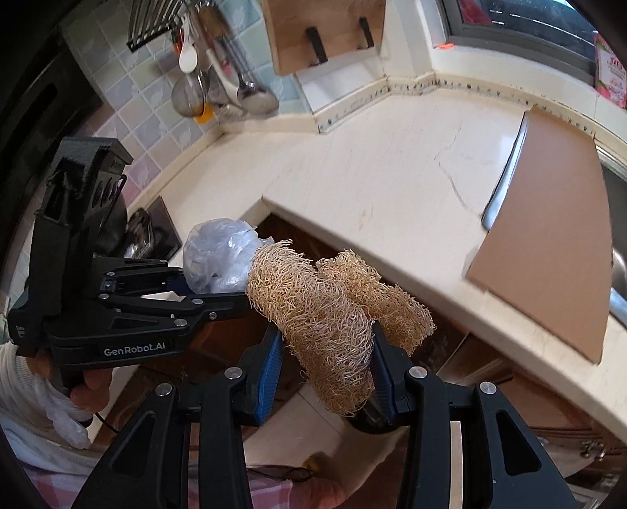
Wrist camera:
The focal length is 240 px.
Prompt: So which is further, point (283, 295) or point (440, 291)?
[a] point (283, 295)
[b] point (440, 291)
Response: b

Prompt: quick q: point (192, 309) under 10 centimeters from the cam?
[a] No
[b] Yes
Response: a

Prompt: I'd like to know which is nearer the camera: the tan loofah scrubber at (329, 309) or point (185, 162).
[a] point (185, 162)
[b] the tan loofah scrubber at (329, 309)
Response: b

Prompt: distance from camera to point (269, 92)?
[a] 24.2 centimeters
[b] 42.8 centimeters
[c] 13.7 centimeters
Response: b

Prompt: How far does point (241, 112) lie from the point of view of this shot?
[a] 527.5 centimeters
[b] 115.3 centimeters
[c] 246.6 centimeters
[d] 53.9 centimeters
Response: d

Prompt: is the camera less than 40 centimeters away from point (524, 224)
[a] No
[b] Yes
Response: b

